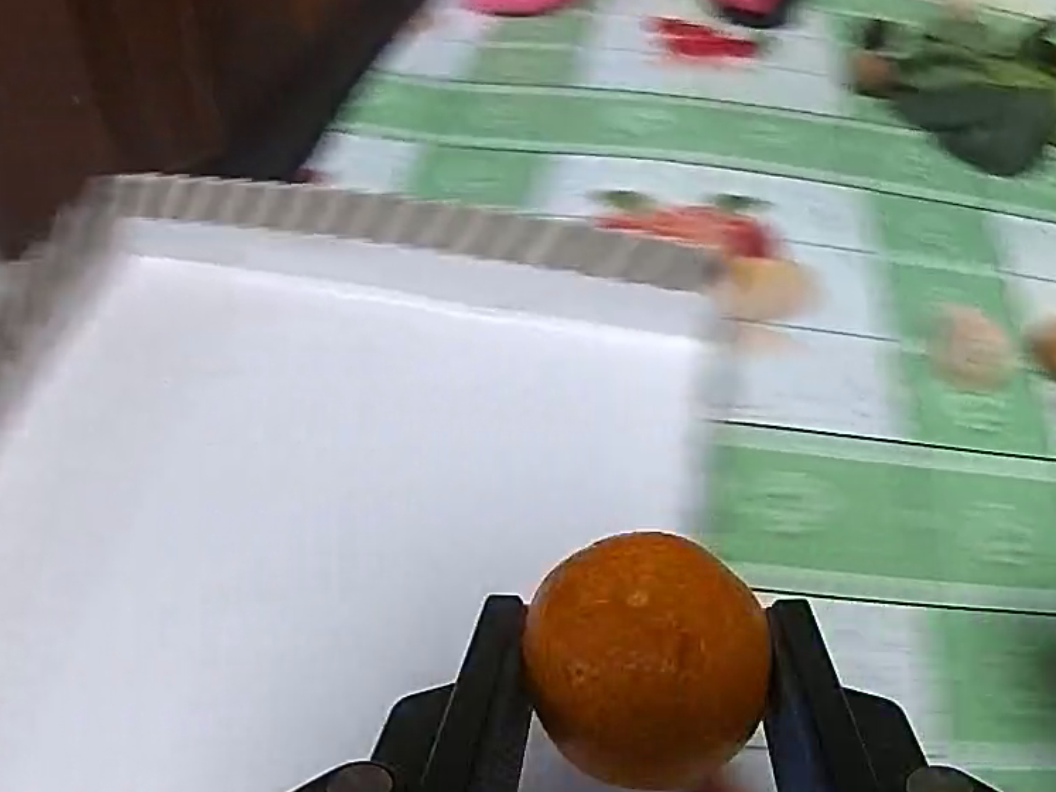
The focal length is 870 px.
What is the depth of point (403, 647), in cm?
20.7
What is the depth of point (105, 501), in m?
0.22
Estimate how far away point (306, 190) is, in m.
0.27
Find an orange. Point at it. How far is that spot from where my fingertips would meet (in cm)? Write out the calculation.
Where the fingertips would meet: pixel (641, 647), depth ≈ 13.1 cm
Orange: pixel (649, 647), depth ≈ 10.0 cm
Ahead = object depth − fingertip depth = 10.0 − 13.1 = -3.1 cm
Right of the fingertips ≈ 0.1 cm
Down from the fingertips ≈ -0.8 cm
Total distance = √(ahead² + right² + down²) = √((-3.1)² + 0.1² + (-0.8)²) = 3.2 cm
